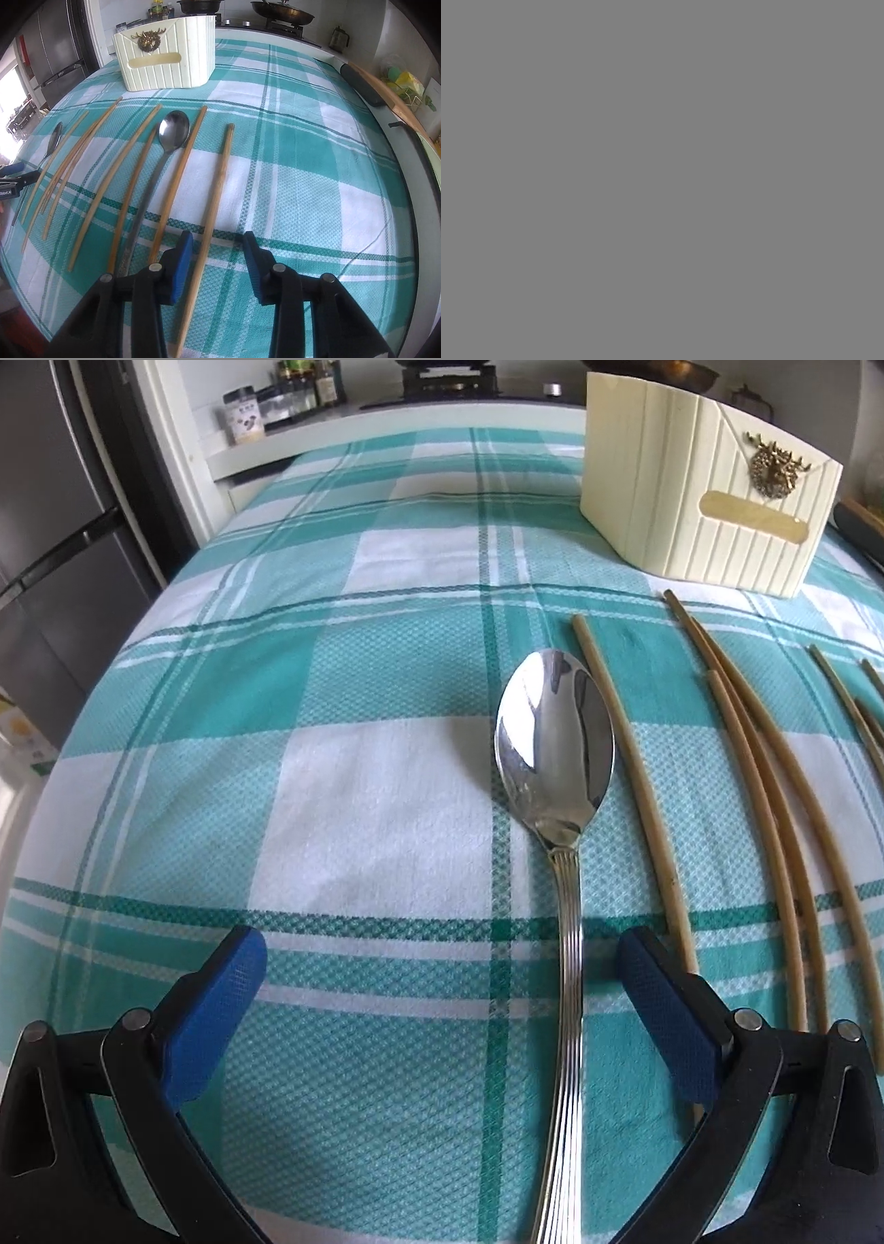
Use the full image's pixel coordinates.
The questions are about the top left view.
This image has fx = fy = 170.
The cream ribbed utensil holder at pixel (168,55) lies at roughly 185 mm from the camera.
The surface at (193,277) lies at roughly 109 mm from the camera.
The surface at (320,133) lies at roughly 190 mm from the camera.
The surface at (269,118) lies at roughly 200 mm from the camera.
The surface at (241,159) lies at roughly 164 mm from the camera.
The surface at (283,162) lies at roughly 163 mm from the camera.
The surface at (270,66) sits 310 mm from the camera.
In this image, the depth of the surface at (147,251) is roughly 120 mm.
